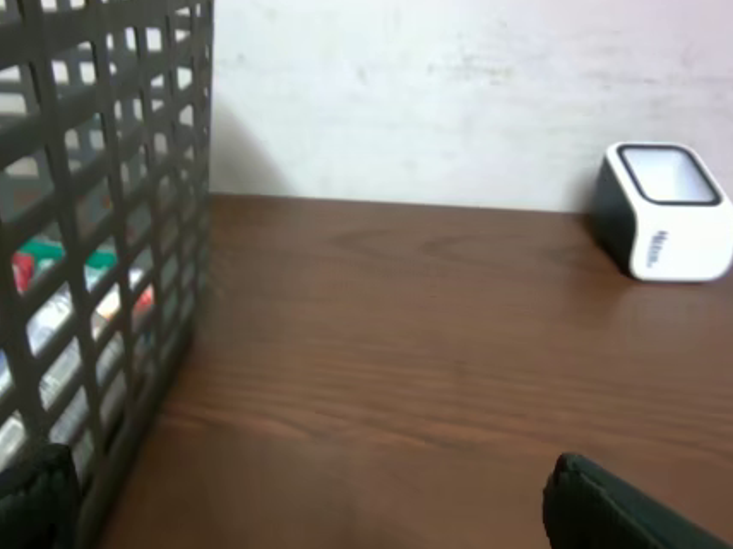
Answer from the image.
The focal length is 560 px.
Give me the range from the camera to pixel 591,474. Measure in centimeters. Tell me briefly.
Answer: Close to 8.5 centimetres.
Guess how far pixel 615,507 is from the lens. Measure in centimeters. Tell me briefly.
Answer: Roughly 7.7 centimetres.
How far does pixel 312,253 lie from the point of view of this shot in centimeters? Answer in a sentence.
Answer: It's roughly 51.0 centimetres from the lens.
How far from the camera would you say pixel 689,283 is in centimeters? Answer in a sentence.
Answer: Its depth is about 50.2 centimetres.
farther from camera: pixel 372,132 or pixel 475,479? Answer in a sentence.
Answer: Pixel 372,132 is the more distant one.
is pixel 526,159 further away than 100 centimetres from cam
Answer: No.
